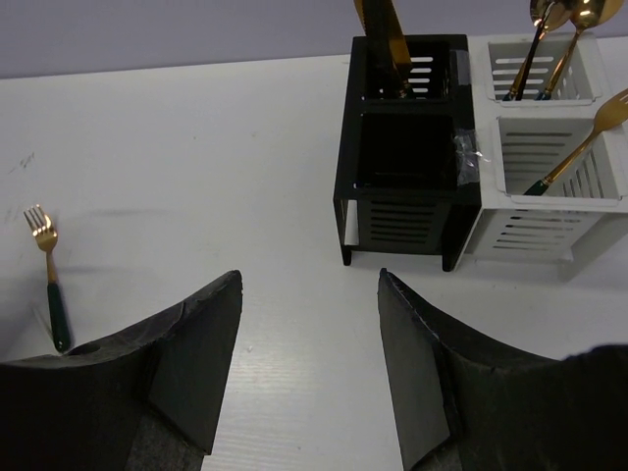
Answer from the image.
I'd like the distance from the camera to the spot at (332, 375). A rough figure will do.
35 cm
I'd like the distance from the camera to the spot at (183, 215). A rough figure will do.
46 cm
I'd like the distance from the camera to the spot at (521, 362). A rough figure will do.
6 cm
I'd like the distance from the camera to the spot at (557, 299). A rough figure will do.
36 cm
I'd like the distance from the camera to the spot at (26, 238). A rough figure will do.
47 cm
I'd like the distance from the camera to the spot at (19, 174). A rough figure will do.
52 cm
